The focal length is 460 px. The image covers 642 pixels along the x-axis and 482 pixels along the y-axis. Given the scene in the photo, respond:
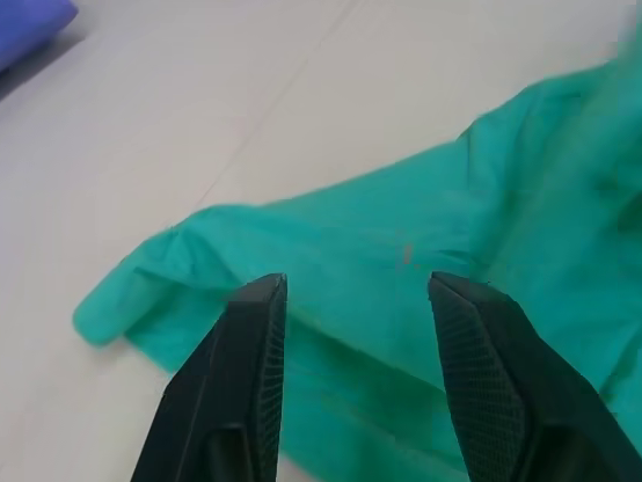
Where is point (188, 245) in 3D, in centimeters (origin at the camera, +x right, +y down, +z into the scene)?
(-5.4, 0.2, 18.6)

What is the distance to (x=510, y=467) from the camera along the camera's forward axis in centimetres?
6.4

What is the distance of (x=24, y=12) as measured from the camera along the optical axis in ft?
1.147

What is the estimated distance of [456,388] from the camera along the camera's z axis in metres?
0.087

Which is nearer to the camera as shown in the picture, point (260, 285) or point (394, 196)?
point (260, 285)

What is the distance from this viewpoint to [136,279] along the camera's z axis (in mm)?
188

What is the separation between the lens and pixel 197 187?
23.9cm

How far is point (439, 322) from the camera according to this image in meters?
0.102

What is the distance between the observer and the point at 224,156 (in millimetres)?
254

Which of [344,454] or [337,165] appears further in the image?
[337,165]

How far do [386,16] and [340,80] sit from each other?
7.7 centimetres

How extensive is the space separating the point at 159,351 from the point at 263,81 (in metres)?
0.190

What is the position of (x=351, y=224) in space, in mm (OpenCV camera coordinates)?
(14, -7, 202)

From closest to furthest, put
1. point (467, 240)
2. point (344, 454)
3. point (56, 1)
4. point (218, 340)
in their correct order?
1. point (218, 340)
2. point (344, 454)
3. point (467, 240)
4. point (56, 1)

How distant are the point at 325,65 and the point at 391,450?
0.777ft

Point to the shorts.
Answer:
[437,264]

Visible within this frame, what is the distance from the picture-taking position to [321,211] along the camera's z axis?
0.201 meters

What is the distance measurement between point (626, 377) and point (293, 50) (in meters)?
0.271
